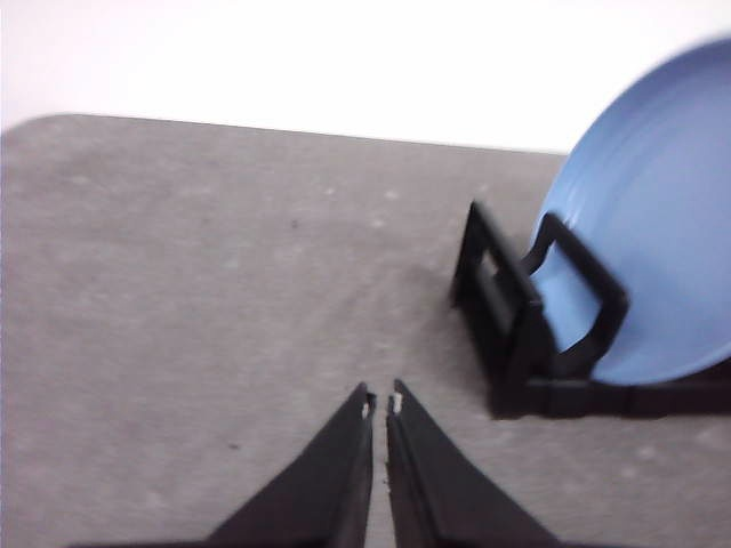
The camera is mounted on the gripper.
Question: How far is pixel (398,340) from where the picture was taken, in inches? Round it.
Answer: It's about 13 inches away.

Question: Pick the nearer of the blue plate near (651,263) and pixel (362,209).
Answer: Pretty sure it's the blue plate near (651,263).

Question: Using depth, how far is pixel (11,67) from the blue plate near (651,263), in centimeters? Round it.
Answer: Looks like 75 centimeters.

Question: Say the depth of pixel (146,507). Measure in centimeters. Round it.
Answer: 22 centimeters, roughly.

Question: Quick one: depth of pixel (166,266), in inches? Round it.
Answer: Estimated at 15 inches.

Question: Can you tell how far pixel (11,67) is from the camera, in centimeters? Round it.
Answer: It's 65 centimeters away.

